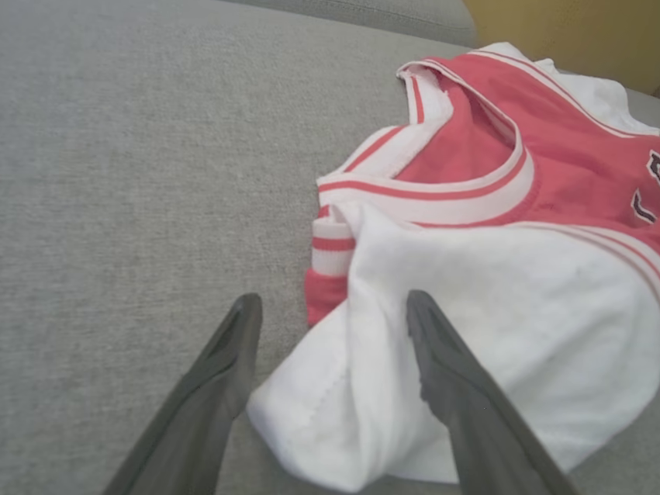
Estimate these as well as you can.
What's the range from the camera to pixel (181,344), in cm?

about 10.4 cm

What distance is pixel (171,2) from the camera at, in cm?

about 23.9 cm

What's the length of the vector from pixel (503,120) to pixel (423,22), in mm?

about 359 mm

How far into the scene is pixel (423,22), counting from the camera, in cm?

about 48.6 cm

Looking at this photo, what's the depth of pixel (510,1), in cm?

about 54.3 cm

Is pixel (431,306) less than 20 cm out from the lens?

yes

